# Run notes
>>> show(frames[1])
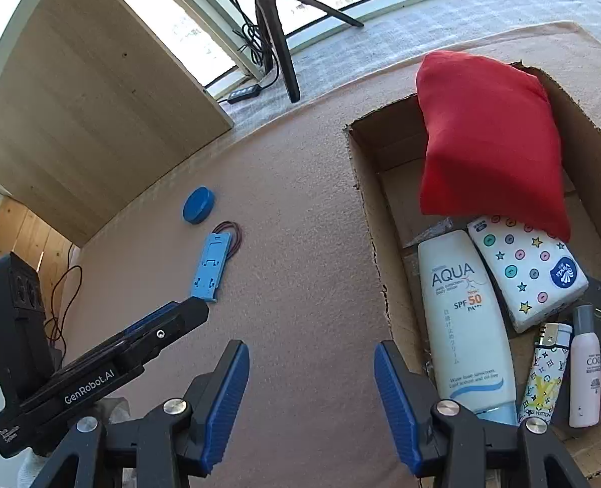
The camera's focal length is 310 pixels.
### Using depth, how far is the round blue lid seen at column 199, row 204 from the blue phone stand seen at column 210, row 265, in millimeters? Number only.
98

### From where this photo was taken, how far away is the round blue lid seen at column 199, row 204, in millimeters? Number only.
380

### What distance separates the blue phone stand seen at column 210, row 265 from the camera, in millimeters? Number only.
323

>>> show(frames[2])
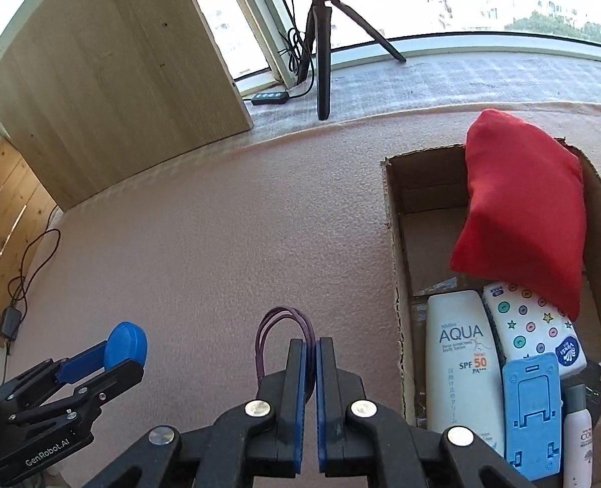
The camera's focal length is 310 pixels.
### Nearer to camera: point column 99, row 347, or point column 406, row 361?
point column 406, row 361

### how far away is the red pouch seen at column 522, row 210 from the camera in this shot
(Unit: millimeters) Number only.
139

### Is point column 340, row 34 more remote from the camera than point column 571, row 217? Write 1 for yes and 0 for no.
1

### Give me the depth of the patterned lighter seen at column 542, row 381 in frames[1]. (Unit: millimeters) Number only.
123

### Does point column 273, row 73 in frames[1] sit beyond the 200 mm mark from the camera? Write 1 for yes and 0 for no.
1

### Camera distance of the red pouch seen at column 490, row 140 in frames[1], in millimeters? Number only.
142

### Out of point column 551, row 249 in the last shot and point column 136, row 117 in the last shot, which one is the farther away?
point column 136, row 117 in the last shot

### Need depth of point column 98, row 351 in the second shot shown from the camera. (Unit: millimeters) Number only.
201

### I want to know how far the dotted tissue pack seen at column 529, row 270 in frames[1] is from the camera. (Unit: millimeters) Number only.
142

